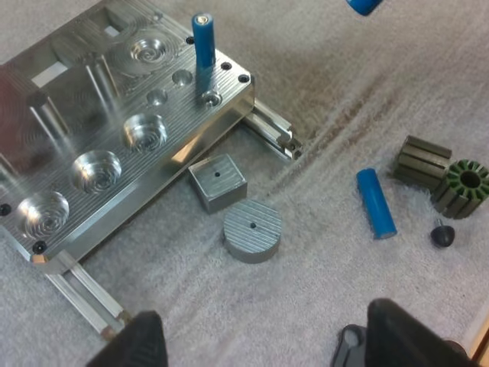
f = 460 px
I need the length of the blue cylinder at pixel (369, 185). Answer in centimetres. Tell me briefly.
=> Roughly 7 cm.
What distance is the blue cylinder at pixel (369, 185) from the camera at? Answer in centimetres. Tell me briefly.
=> Estimated at 42 cm.
